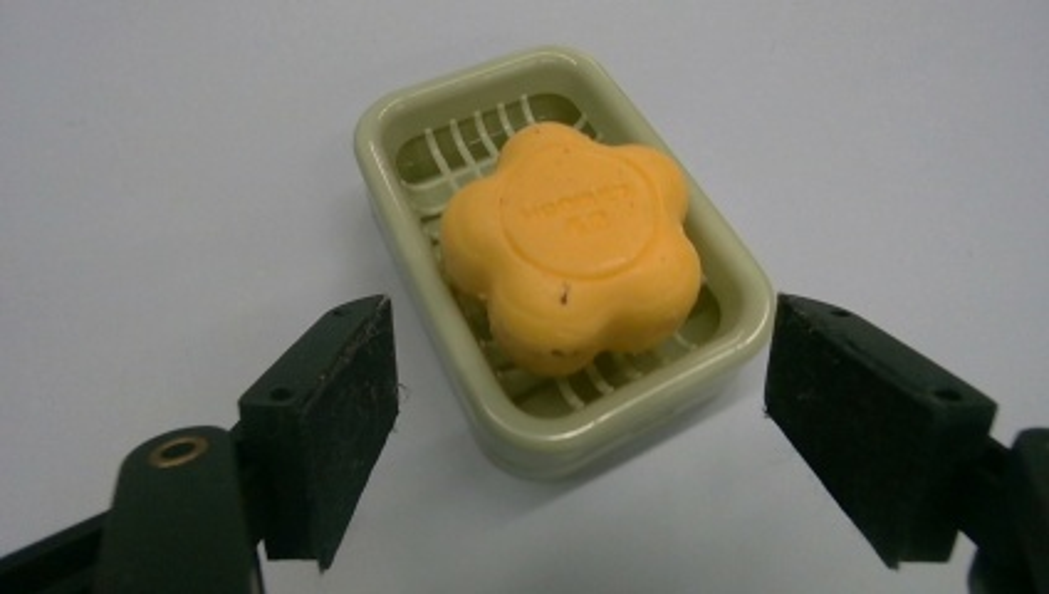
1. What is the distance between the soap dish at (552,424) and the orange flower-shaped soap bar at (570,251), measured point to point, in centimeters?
4.1 cm
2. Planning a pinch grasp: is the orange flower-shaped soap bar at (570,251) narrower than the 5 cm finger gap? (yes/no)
no
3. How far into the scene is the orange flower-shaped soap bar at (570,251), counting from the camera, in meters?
0.128 m
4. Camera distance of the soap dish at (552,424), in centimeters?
12.3 cm
